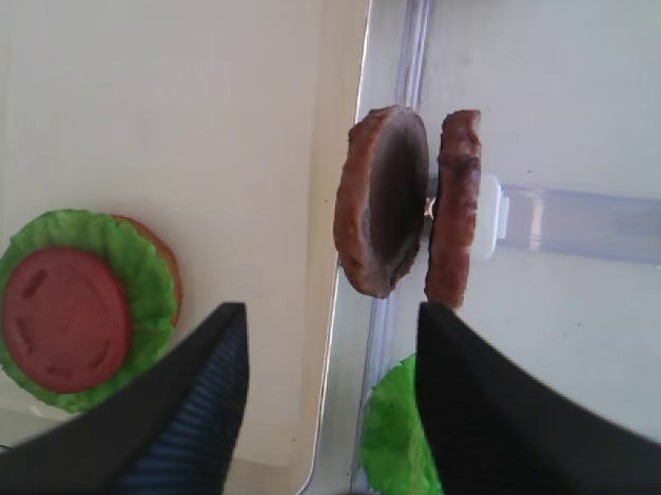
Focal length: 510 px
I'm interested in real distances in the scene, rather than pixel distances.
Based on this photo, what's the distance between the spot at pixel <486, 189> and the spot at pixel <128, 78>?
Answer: 22 cm
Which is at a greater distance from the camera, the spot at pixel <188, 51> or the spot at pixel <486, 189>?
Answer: The spot at pixel <188, 51>
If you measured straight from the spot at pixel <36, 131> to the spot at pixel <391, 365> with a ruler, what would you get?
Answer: 26 cm
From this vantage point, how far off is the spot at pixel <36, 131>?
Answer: 32 cm
